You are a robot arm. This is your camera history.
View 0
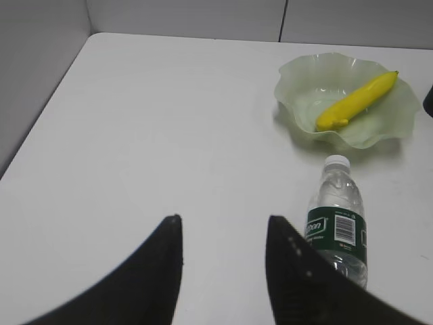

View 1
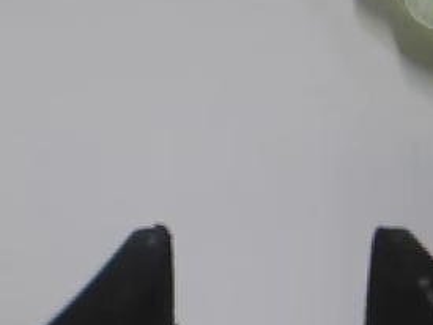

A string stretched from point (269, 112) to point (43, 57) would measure 15 cm.
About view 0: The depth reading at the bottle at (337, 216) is 34 cm.
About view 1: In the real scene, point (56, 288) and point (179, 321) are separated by 6 cm, point to point.
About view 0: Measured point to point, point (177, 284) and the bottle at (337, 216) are 27 cm apart.
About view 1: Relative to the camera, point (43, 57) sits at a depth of 48 cm.
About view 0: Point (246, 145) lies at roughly 48 cm from the camera.
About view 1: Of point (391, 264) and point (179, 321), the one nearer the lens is point (391, 264).
